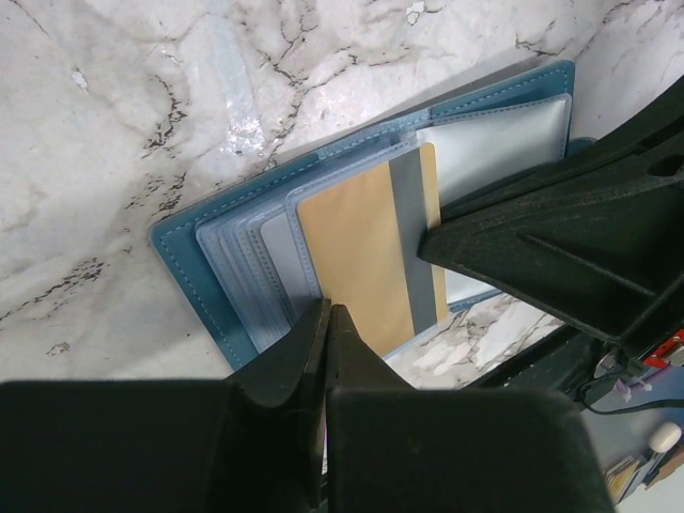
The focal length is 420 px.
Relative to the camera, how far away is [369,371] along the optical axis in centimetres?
8.4

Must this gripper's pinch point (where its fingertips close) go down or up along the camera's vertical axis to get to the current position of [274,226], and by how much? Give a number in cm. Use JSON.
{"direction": "up", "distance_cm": 3.0}

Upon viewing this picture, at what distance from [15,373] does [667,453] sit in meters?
0.846

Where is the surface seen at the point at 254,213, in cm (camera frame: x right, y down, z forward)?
(-2.7, -1.5, 12.7)

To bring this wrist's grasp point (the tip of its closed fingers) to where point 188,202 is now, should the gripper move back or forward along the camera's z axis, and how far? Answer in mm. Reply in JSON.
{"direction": "back", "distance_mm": 23}

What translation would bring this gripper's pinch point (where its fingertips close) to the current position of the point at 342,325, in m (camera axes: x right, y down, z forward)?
(0.006, -0.001, -0.034)

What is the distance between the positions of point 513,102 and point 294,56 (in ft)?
0.300

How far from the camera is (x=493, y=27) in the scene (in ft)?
0.490

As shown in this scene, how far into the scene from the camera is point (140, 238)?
12.5cm

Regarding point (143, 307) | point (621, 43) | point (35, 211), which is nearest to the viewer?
point (35, 211)

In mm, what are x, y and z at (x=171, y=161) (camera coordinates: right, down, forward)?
(-49, -28, 119)

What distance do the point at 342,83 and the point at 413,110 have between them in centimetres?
2.8

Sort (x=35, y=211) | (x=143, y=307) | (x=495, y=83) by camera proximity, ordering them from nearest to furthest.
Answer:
(x=35, y=211) < (x=143, y=307) < (x=495, y=83)

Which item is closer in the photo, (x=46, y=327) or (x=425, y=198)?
(x=46, y=327)

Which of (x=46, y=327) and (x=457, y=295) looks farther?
(x=457, y=295)

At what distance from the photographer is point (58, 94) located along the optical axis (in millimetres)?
99

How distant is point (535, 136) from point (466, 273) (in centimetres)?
6.5

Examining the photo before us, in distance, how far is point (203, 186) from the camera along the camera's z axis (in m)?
0.126

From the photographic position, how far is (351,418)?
0.102 feet

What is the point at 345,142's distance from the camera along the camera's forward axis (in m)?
0.140

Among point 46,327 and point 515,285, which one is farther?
point 515,285

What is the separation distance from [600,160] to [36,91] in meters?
0.167

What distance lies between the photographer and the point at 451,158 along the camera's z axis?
0.159 metres

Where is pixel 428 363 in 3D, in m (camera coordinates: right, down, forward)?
(0.047, 0.057, 0.234)

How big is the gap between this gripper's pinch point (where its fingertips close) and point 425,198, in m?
0.055

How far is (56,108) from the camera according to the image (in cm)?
10.0

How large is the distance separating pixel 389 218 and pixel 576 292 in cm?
7.8
